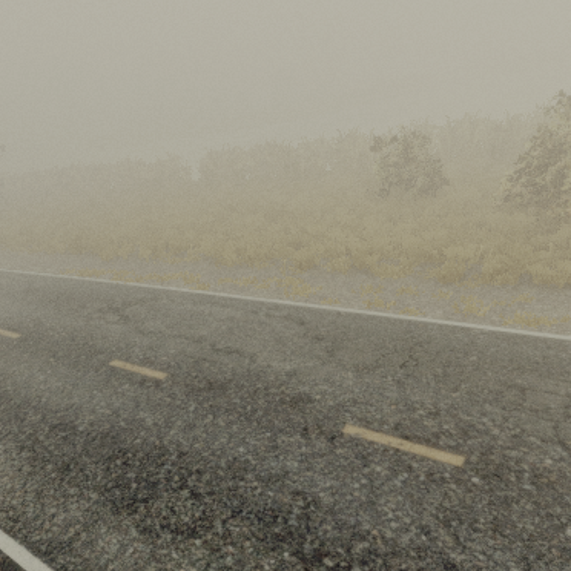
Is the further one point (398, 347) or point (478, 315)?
point (478, 315)

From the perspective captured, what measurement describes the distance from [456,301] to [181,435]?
635 centimetres

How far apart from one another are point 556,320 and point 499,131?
14.1 m

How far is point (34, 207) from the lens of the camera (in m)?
29.0

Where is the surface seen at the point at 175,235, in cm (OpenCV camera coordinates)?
(-382, -165, 1665)

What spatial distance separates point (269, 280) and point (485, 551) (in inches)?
350

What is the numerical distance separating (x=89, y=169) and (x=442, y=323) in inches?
1247

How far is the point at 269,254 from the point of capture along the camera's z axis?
47.3 feet

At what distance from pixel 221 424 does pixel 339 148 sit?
1949 cm

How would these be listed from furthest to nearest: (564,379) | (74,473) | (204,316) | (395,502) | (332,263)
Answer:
1. (332,263)
2. (204,316)
3. (564,379)
4. (74,473)
5. (395,502)

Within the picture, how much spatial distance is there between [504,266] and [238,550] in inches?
332

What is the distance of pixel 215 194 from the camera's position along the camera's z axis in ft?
78.5

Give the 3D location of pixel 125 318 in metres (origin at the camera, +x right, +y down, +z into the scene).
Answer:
(-3.86, 0.80, 11.29)

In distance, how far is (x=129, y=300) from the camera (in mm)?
12486

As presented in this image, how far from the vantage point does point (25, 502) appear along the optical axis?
19.7ft

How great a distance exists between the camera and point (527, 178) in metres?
14.0

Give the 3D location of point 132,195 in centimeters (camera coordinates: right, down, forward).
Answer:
(-865, -493, 2720)

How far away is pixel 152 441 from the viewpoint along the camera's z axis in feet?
22.5

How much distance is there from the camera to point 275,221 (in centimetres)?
1844

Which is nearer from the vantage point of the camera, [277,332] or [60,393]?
[60,393]

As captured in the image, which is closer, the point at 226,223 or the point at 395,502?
the point at 395,502

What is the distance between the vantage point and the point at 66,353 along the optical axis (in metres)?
9.86

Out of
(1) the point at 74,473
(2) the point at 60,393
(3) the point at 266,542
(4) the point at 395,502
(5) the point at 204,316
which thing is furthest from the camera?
(5) the point at 204,316
